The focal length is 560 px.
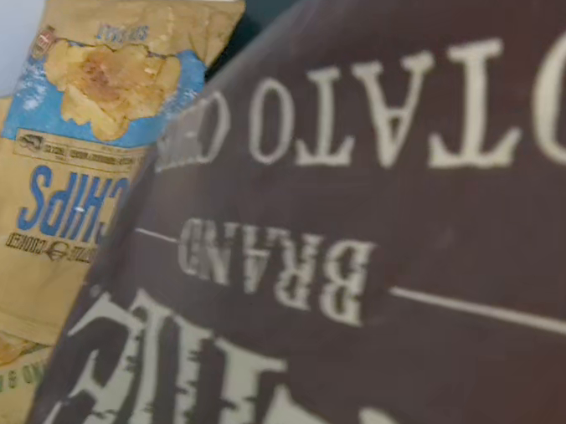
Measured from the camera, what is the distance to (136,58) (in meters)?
0.468

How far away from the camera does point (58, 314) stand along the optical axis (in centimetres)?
43.5

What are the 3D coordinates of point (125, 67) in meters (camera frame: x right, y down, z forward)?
(-0.116, -0.101, 0.471)

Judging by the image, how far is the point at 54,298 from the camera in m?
0.442

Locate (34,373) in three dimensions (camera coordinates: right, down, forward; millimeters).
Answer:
(-176, 112, 429)

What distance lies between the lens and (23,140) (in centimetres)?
49.8

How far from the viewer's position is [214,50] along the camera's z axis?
449 millimetres

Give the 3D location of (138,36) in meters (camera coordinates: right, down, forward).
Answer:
(-0.106, -0.123, 0.472)

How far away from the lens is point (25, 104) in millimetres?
506

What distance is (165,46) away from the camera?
46.2 centimetres

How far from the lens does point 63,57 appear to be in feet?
1.636

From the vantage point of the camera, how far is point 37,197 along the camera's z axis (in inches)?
18.91
